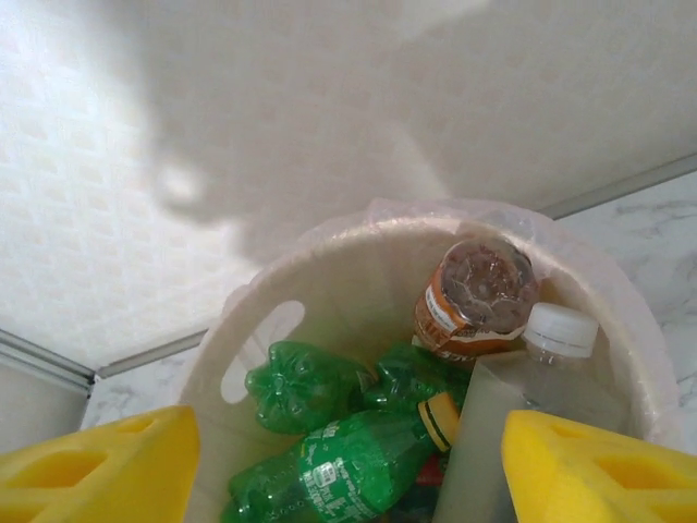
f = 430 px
- For a two-finger grasp, how wide is the white cap at x=559, y=328? (in inches) Digits only.
= 0.9
- Does the plastic bottles at x=338, y=463 or the white cap at x=559, y=328 sit farther from the camera?
= plastic bottles
- Give the true size of the white cap at x=559, y=328 along its longest axis. (in inches) Digits only.
= 1.2
